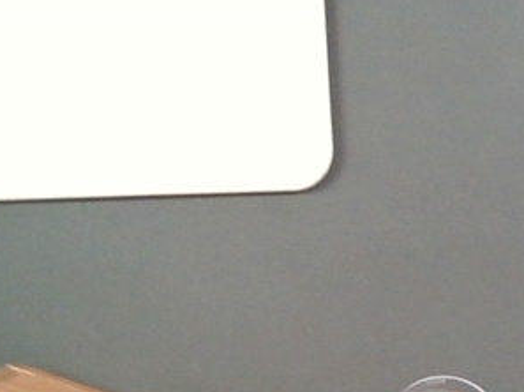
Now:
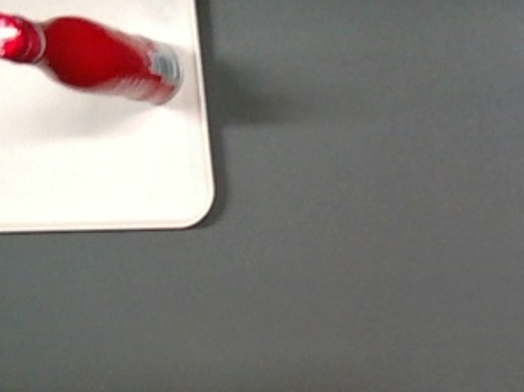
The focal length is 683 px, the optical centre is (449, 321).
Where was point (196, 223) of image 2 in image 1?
[311, 186]
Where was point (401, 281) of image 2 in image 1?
out of view
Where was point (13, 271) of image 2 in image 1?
[104, 240]
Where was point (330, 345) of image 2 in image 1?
[448, 317]
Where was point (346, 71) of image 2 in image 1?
[476, 26]
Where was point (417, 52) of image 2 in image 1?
out of view
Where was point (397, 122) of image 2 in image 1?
out of view
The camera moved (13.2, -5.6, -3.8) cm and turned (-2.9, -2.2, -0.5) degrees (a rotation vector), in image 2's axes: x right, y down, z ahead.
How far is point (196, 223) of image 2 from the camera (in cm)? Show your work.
Match in image 1: (311, 186)
Lens distortion: small
Corrected for the turn = (311, 186) rotated by (2.9, 2.2, 0.5) degrees = (338, 150)
Disparity in x = 338 − 196 = 142 px
Pixels from centre = 338 − 449 = -111 px
Depth = (focal length × move right − pixels from centre × move ahead) ÷ disparity = (683 × 13.2 − (-111) × (-3.8)) ÷ 142 = (9015.6 − 421.8) ÷ 142 = 8593.8 ÷ 142 = 60.5 cm
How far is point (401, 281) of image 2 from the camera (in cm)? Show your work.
Match in image 1: out of view, so can't triangulate
Estimated depth ≈ 61.7 cm
